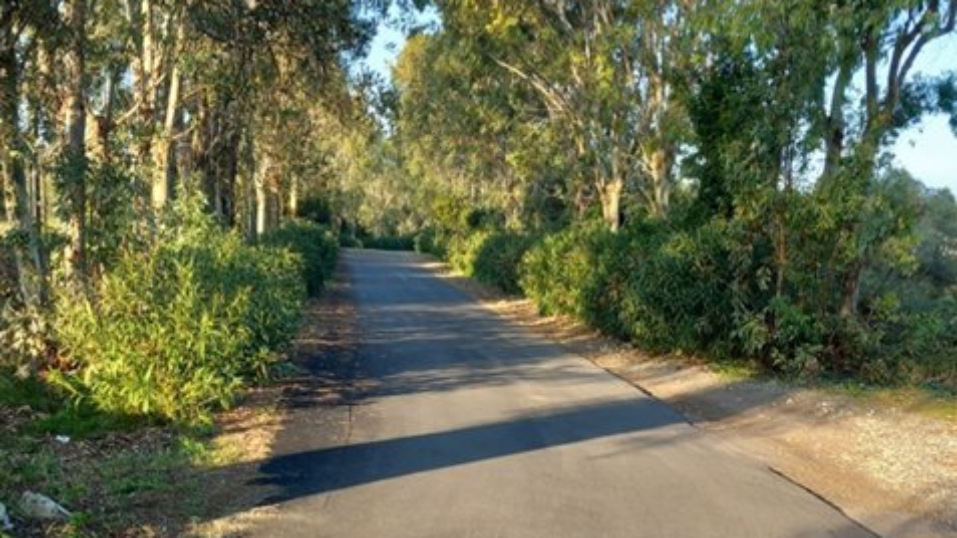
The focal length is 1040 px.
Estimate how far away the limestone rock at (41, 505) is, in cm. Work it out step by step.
Edge pixels: (17, 503), (71, 515)
Real span ≈ 36.0 cm
Span in the image = √((71 - 17)² + (515 - 503)²) = 55 px
Distance from the camera = focal length · real span / span in the image = 1040 · 36.0 / 55 = 680.7 cm
